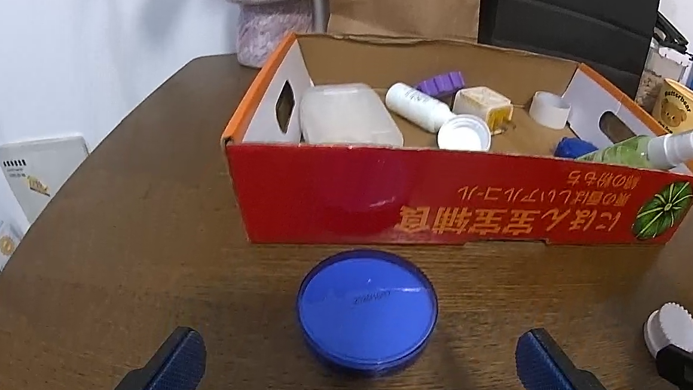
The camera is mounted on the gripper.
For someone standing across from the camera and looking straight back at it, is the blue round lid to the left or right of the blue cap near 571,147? Right.
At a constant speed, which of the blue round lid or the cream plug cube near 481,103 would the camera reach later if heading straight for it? The cream plug cube.
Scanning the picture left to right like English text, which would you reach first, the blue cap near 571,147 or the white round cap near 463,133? The white round cap.
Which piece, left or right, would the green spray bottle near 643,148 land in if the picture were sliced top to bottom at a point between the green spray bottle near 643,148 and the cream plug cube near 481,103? Right.
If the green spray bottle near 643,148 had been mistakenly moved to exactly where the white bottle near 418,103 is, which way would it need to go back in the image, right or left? Right.
